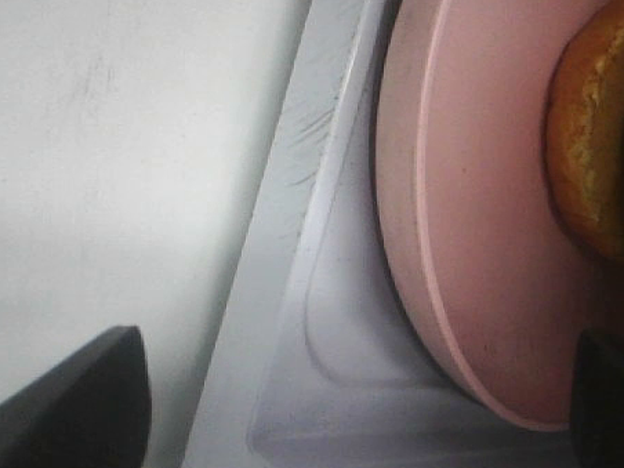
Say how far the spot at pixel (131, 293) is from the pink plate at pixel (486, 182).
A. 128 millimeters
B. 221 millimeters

A.

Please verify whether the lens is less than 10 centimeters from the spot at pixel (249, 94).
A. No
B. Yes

A.

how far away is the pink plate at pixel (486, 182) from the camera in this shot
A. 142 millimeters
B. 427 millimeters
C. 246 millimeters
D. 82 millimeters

C.

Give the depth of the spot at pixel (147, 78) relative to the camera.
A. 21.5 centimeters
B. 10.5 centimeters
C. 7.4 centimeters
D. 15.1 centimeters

A.

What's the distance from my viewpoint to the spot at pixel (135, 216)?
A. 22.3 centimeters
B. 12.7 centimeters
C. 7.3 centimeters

A.

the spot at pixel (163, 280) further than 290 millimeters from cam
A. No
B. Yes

A.

